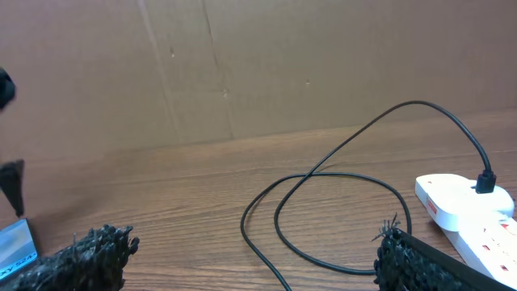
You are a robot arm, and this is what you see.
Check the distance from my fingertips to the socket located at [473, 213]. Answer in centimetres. Roughly 27.3cm
